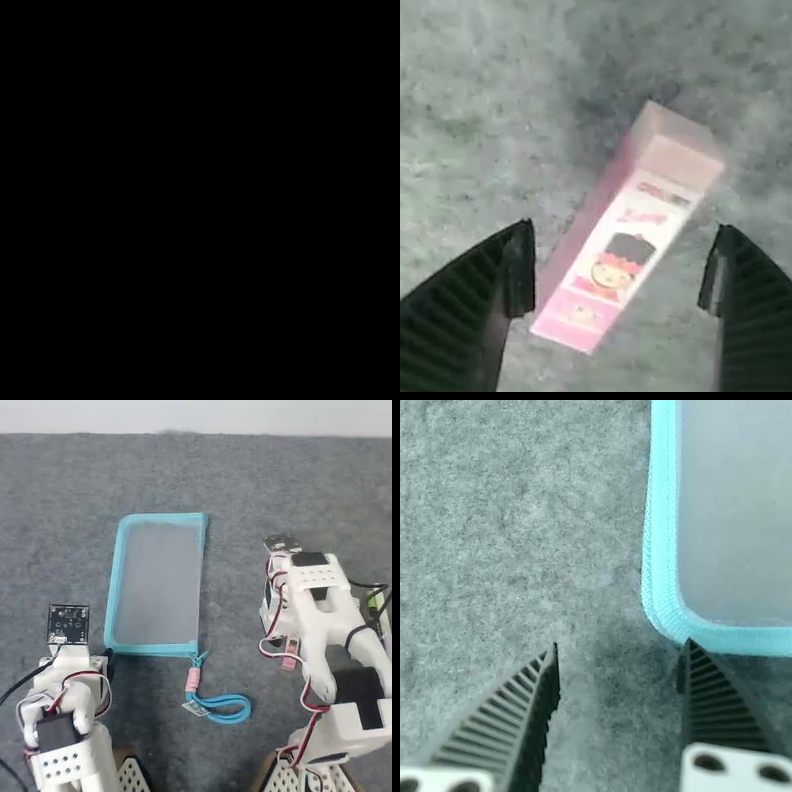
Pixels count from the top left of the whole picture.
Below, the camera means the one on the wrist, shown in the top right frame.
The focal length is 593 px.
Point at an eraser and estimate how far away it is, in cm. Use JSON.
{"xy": [627, 227], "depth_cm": 12.3}
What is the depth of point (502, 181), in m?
0.14
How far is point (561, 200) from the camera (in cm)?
13.9
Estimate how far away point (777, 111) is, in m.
0.12
